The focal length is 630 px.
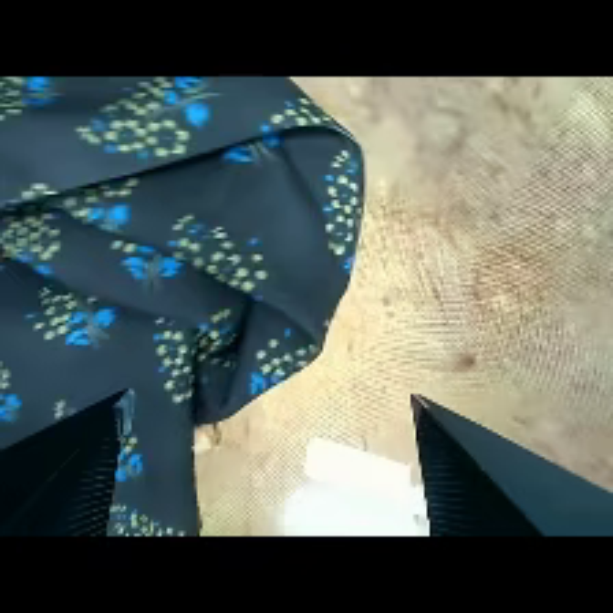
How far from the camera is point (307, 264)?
8.29 inches

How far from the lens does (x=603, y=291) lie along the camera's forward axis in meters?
0.194

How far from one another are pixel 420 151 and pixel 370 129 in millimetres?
17

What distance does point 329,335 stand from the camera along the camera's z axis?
22.4 cm

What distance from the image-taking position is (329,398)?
231 mm

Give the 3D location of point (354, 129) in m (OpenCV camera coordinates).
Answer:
(0.028, -0.068, 0.201)

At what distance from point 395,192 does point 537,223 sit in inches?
1.75

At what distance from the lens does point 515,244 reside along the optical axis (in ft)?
0.649

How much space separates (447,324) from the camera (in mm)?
211

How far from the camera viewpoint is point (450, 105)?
7.54 inches

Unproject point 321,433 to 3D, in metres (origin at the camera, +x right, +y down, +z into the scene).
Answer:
(0.021, 0.035, 0.236)

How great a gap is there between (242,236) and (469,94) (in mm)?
82

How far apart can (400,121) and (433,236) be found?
0.038 metres

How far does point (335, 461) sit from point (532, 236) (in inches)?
4.14

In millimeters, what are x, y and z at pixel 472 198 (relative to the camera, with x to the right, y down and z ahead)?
(65, -45, 198)

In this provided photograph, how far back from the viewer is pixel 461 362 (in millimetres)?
213

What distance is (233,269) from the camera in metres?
0.212

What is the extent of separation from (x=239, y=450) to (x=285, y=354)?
0.165 ft
